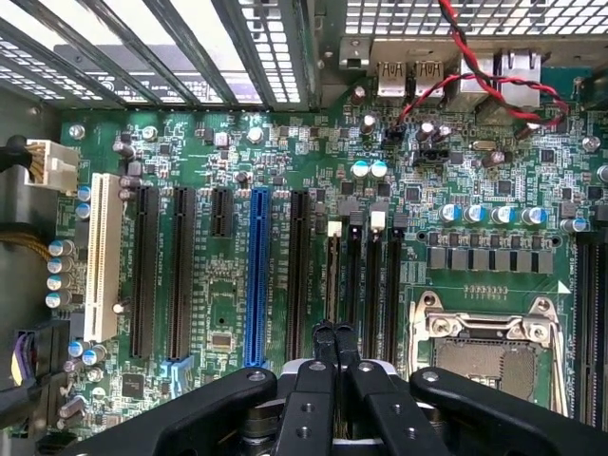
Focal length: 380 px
estimated depth of the motherboard at <237, 161> ... 0.20 m
3D distance between the spot at <390, 68> and the motherboard at <237, 161> ... 0.09 m
the spot at <221, 235> distance from the spot at <408, 218> ... 0.10 m
the spot at <390, 68> camera range ... 0.18 m
closer: the spot at <159, 369> or the spot at <591, 441> ... the spot at <591, 441>
